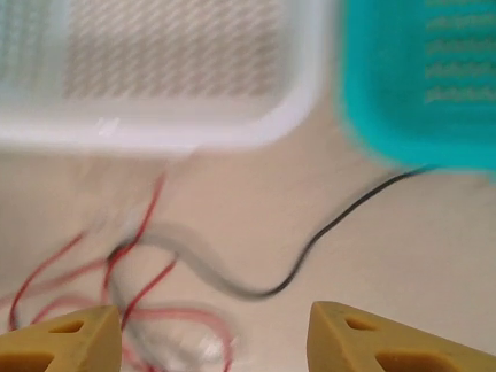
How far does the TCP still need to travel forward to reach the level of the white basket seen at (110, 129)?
0.151m
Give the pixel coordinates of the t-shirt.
Not visible
